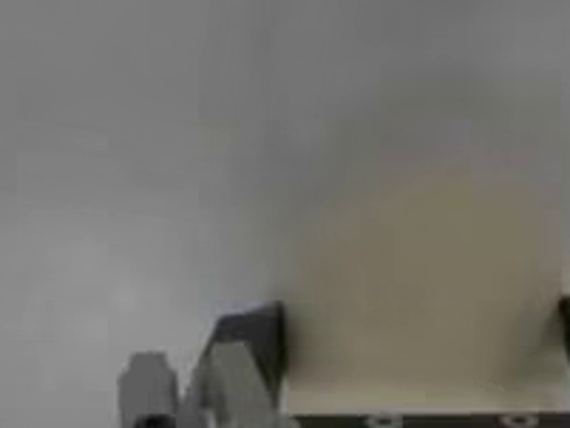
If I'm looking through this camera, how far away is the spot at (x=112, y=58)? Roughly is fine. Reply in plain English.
Seen from the camera, the spot at (x=112, y=58) lies at a depth of 0.22 m.
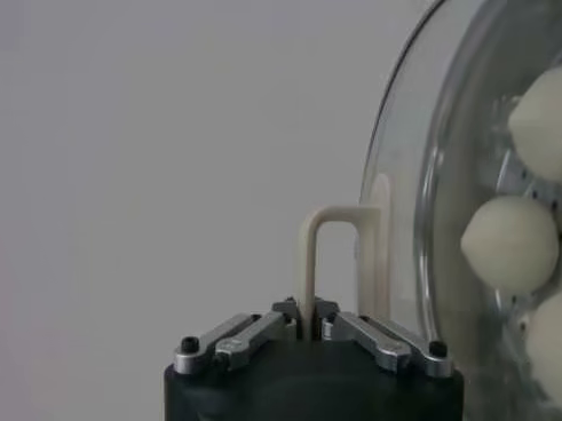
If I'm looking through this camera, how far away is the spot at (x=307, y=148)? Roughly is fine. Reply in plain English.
Seen from the camera, the spot at (x=307, y=148) lies at a depth of 0.55 m.
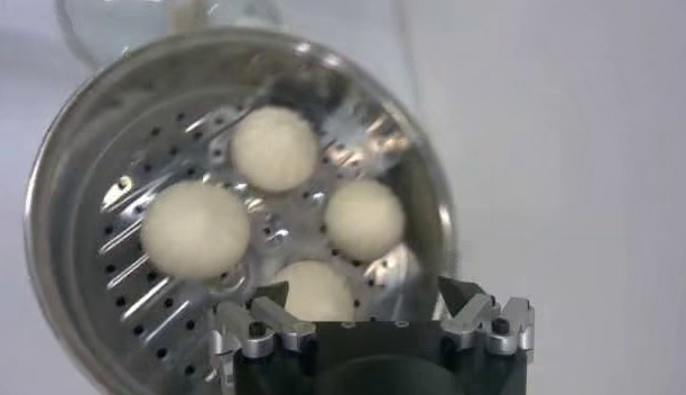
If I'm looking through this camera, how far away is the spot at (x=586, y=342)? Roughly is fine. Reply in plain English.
Seen from the camera, the spot at (x=586, y=342) lies at a depth of 0.40 m.
